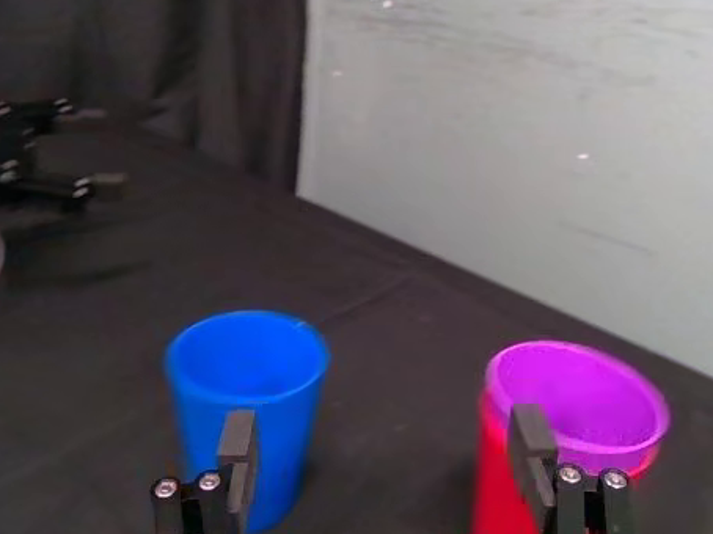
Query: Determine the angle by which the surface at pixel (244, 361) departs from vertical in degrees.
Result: About 0 deg.
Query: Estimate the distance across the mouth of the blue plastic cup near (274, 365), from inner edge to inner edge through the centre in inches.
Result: About 2.4 inches.
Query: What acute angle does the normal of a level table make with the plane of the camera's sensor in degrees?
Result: About 27 deg.
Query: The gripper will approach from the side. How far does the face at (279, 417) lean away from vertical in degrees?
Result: About 9 deg.
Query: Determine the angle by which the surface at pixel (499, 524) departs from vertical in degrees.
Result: About 7 deg.
